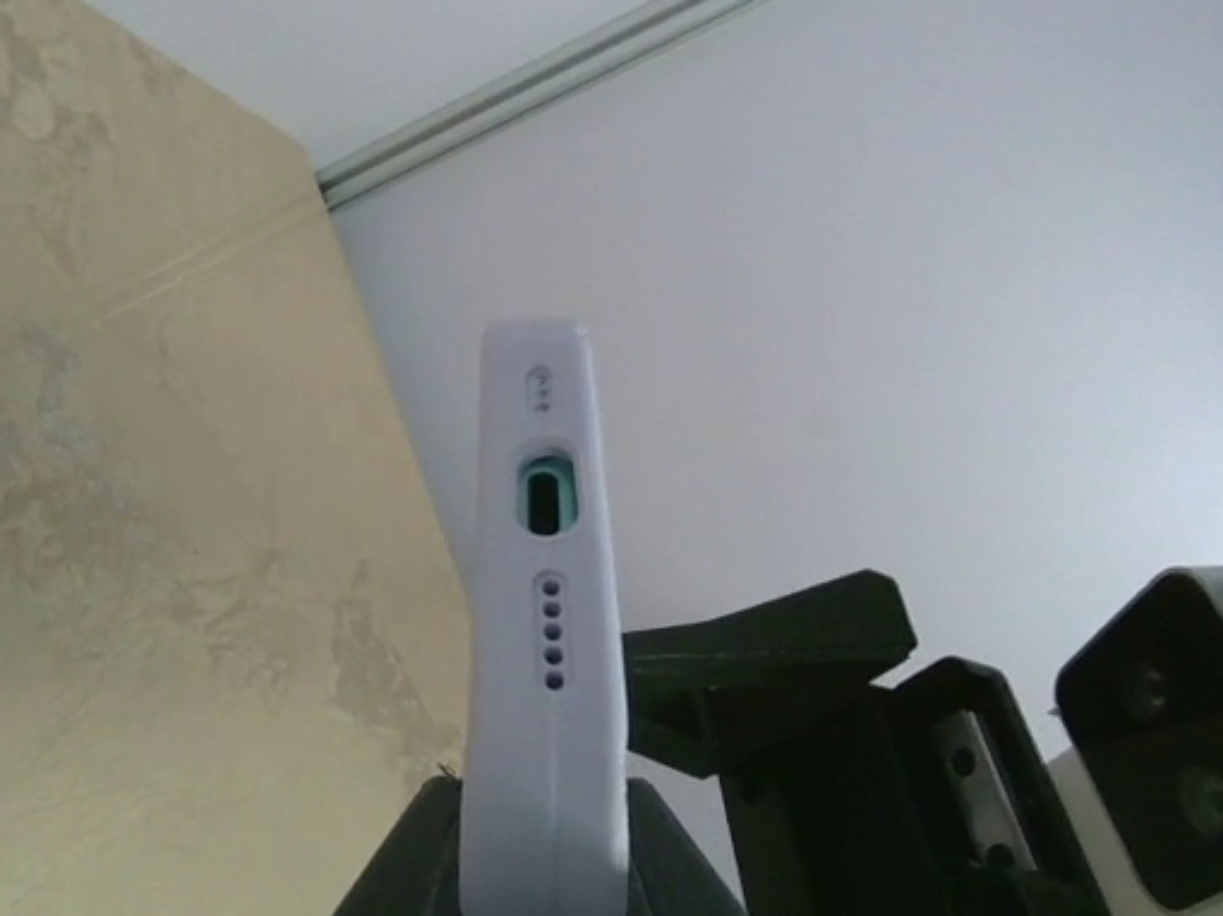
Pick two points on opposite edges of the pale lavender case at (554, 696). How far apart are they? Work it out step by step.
Actual span ~ 1.3 cm
Opposite edges: (471, 696), (624, 696)
Span in the image = 624 - 471 = 153 px
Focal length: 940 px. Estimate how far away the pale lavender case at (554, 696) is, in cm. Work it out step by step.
Distance from the camera = focal length * actual span / span in the image = 940 * 1.3 / 153 = 8.0 cm
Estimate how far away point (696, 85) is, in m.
0.759
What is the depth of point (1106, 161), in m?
0.691
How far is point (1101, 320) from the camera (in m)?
0.696
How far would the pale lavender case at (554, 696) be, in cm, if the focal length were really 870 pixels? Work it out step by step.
Distance from the camera = focal length * actual span / span in the image = 870 * 1.3 / 153 = 7.4 cm
